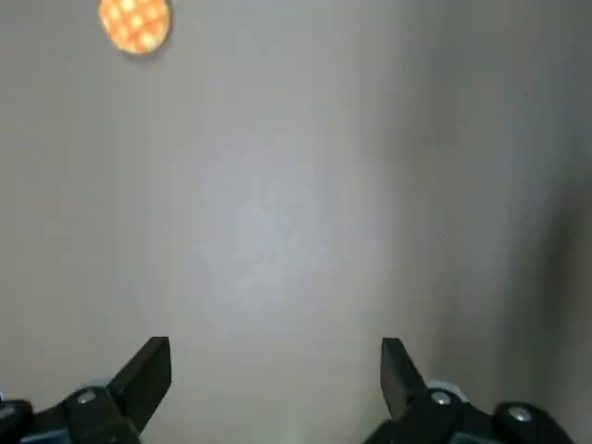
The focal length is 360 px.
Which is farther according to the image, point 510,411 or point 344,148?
point 344,148

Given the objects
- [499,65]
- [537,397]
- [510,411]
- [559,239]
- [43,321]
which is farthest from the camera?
[43,321]

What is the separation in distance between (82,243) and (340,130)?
1.585 feet

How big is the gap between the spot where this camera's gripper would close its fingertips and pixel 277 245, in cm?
43.8

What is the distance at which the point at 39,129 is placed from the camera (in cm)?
58.5

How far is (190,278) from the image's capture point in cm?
62.2

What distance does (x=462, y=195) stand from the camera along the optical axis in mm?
546

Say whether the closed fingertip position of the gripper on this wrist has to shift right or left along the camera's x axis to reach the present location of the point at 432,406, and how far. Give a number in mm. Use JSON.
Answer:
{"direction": "right", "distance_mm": 43}

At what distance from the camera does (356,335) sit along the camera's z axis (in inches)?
24.28

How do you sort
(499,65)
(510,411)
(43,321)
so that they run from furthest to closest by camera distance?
(43,321)
(499,65)
(510,411)

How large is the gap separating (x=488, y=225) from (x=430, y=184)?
0.368 feet

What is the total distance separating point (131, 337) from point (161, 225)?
228 mm

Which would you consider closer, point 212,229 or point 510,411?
point 510,411

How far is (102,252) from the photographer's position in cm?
62.6

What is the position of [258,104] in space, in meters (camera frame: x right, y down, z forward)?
(-0.059, -0.185, 0.543)

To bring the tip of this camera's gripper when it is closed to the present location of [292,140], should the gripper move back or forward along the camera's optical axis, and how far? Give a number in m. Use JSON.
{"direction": "forward", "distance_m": 0.395}

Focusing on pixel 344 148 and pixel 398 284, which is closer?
pixel 344 148

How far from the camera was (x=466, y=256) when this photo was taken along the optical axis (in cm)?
56.7

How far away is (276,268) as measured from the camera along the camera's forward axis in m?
0.602

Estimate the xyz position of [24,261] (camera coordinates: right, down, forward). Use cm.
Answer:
(-49.5, 6.2, 64.5)

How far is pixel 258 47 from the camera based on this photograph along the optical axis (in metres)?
0.524

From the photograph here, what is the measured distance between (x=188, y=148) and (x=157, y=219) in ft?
0.434

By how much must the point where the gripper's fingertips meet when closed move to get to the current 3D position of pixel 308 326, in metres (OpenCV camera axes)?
(0.027, 0.122, 0.466)

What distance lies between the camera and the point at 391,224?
0.567 meters

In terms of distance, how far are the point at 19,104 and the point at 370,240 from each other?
60.9 centimetres

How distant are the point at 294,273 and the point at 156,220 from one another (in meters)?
0.248

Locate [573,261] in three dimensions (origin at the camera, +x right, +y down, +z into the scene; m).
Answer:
(0.430, 0.053, 0.553)
